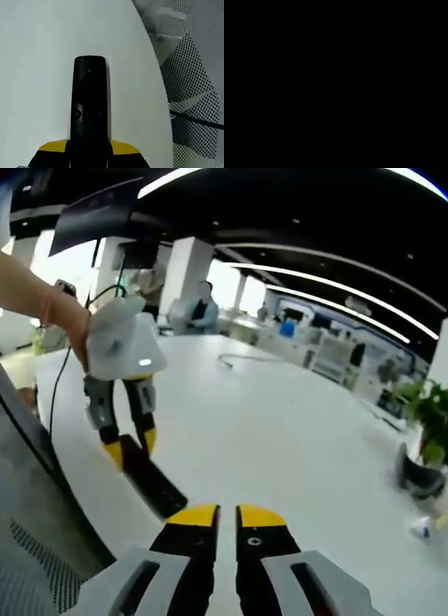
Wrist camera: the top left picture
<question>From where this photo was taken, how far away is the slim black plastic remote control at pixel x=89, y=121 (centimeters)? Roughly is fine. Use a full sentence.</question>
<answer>The slim black plastic remote control at pixel x=89, y=121 appears at a camera distance of 11 cm.</answer>
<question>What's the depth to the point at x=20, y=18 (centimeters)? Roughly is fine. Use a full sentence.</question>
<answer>Along the camera's viewing axis, the point at x=20, y=18 is 17 cm out.</answer>
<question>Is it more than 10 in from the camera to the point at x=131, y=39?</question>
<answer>Nope</answer>
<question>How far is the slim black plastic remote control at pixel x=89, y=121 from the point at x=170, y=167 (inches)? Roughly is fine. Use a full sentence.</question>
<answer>From the slim black plastic remote control at pixel x=89, y=121 to the point at x=170, y=167 it is 5 in.</answer>
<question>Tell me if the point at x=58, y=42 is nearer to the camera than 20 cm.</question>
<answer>Yep</answer>
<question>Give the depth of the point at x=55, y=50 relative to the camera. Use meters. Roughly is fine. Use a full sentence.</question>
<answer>Looking through the camera, the point at x=55, y=50 is about 0.15 m away.</answer>
